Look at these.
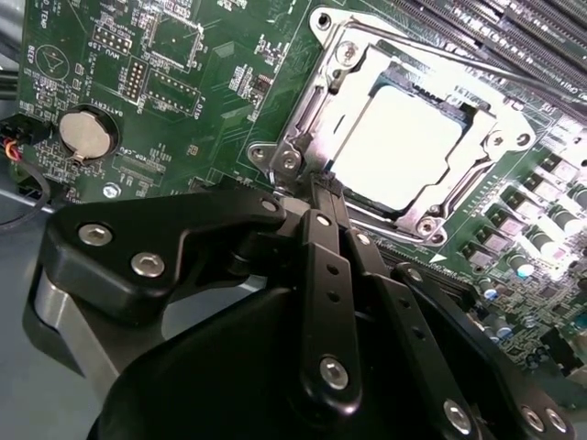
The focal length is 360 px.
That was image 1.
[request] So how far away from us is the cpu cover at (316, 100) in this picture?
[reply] 5.3 inches
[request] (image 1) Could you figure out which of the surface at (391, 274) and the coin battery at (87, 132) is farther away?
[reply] the coin battery at (87, 132)
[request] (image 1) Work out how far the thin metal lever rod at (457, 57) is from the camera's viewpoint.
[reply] 5.2 inches
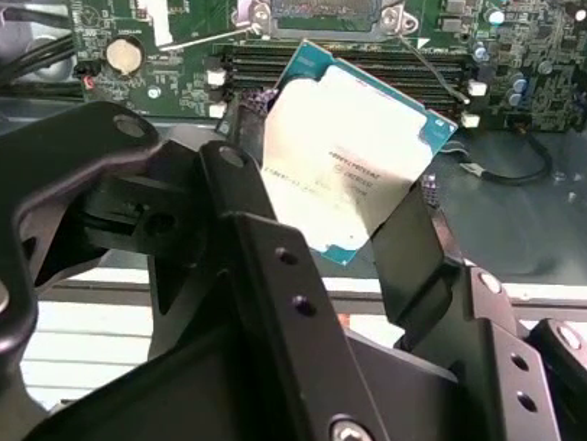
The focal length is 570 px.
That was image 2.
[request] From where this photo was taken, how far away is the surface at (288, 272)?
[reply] 3.4 inches
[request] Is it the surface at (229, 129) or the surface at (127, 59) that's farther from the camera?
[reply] the surface at (127, 59)
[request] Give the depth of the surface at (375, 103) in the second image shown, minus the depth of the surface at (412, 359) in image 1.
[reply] 2.6 inches
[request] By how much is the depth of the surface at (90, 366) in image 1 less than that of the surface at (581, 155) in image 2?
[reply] 9.1 inches
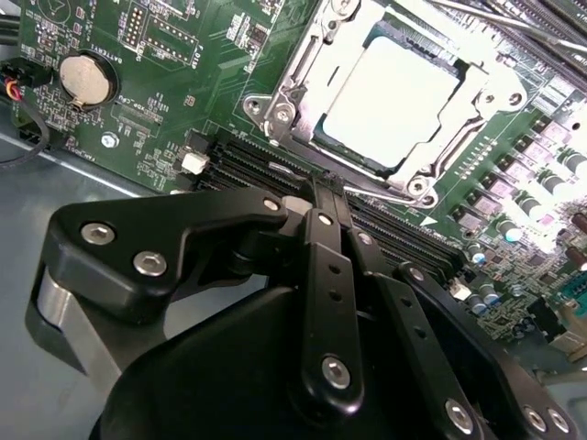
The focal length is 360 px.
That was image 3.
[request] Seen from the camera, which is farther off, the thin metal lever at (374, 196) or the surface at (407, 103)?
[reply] the thin metal lever at (374, 196)
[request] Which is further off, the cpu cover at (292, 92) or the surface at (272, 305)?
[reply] the cpu cover at (292, 92)
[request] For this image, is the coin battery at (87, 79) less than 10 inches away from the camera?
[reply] yep
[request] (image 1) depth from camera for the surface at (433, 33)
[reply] 5.0 inches
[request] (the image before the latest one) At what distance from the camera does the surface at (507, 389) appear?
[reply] 3.5 inches
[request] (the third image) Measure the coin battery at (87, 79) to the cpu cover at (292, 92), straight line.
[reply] 3.3 inches
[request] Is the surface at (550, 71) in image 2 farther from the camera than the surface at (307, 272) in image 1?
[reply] yep
